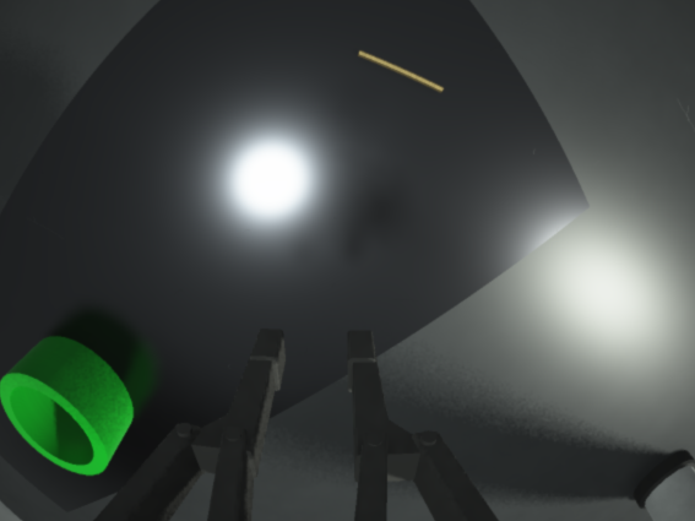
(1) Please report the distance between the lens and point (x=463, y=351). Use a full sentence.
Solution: The estimated depth of point (x=463, y=351) from the camera is 228 millimeters.
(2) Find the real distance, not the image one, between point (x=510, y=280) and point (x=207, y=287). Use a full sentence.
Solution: The distance separating point (x=510, y=280) and point (x=207, y=287) is roughly 173 millimeters.
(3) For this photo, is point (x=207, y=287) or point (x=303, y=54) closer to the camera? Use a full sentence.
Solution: Measured from the camera, the closer of point (x=207, y=287) and point (x=303, y=54) is point (x=303, y=54).
